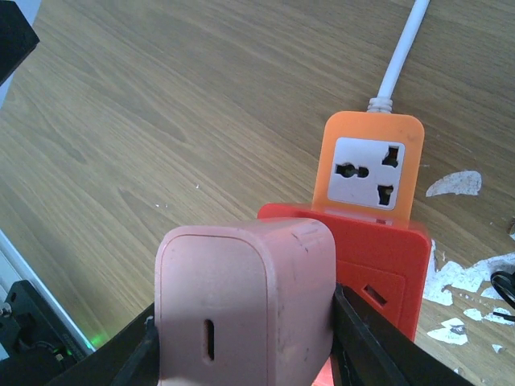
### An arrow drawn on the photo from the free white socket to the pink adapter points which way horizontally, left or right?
left

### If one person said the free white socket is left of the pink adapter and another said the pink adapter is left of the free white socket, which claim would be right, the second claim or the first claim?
the second claim

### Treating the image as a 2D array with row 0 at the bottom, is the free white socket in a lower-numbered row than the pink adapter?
no

